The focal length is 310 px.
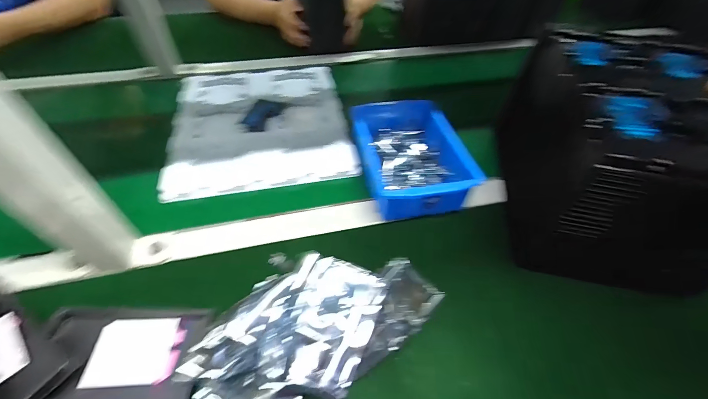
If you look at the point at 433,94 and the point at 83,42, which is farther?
the point at 83,42

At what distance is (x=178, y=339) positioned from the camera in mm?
322

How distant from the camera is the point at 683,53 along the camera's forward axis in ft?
1.306

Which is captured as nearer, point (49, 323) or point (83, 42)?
point (49, 323)

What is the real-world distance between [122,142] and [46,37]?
34.1 centimetres

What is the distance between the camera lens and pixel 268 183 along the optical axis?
0.463 metres

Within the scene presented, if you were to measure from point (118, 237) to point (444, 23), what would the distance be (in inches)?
31.38

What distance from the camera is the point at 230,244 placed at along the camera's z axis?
0.423 meters

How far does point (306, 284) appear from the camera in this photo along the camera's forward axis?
12.80 inches

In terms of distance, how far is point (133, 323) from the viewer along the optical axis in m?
0.330

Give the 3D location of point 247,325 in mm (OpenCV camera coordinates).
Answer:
(-105, 124, 310)

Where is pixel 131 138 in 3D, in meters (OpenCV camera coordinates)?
(-0.720, -0.198, 1.016)

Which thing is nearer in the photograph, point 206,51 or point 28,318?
point 28,318

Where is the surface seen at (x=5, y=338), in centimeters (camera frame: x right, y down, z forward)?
(-34.0, 13.6, 30.7)

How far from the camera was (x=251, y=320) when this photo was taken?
31.3 cm

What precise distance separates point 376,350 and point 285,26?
0.759m

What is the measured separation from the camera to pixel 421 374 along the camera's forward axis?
31.1 cm

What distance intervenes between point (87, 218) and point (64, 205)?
0.095ft

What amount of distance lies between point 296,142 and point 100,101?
0.780 meters

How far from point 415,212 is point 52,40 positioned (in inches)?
36.39

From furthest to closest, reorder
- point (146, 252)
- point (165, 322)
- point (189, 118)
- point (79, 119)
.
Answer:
point (79, 119), point (189, 118), point (146, 252), point (165, 322)

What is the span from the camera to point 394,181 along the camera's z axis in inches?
17.50

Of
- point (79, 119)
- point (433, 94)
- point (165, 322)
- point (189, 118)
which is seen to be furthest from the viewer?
point (79, 119)
